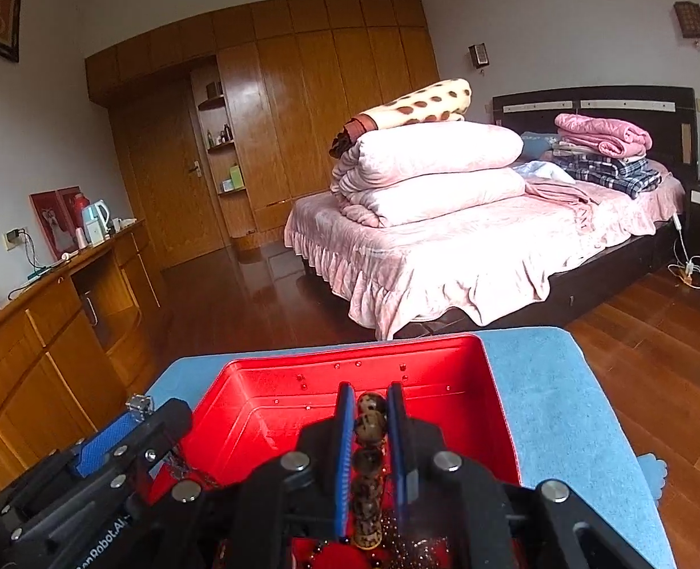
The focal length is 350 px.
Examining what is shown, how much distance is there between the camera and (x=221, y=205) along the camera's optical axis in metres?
3.398

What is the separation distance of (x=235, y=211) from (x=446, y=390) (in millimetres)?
3472

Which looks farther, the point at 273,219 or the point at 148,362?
the point at 273,219

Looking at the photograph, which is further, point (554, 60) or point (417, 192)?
point (554, 60)

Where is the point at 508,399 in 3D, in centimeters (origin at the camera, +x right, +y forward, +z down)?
(14.7, 29.0, 10.5)

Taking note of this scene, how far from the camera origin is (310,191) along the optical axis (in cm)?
336.9

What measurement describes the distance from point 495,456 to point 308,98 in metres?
3.497

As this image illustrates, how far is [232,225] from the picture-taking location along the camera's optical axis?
3.485 m

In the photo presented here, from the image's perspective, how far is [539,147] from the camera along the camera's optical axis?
2014 millimetres

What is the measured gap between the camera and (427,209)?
1099 mm

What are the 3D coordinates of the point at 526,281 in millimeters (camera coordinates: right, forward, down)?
(525, 957, -16)

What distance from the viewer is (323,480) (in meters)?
0.072

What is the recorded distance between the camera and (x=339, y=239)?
1.321 meters

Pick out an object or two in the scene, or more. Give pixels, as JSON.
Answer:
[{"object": "bracelet", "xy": [370, 467]}]

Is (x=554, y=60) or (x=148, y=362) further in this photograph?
(x=554, y=60)

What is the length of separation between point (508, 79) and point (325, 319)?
8.576 feet

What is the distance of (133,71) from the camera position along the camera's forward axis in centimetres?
241.4

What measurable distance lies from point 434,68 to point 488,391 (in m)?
4.060
